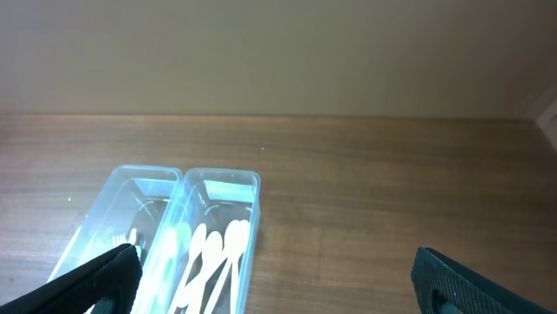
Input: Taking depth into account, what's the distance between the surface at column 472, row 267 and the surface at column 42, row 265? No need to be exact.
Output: That's roughly 29 in.
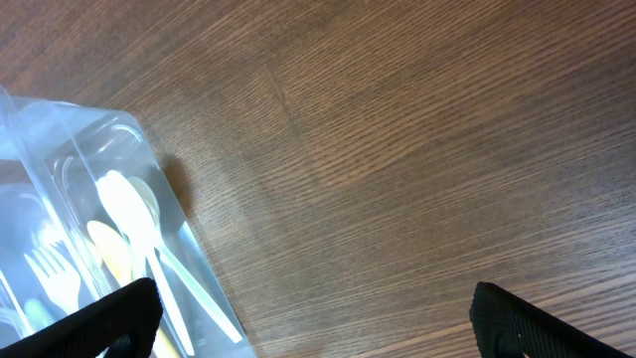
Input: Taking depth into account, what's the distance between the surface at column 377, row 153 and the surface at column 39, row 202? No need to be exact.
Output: That's roughly 12 in.
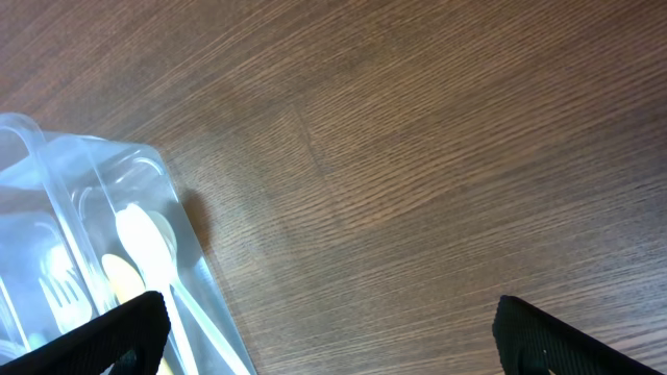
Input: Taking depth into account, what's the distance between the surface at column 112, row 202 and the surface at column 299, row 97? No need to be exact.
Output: That's roughly 7 in.
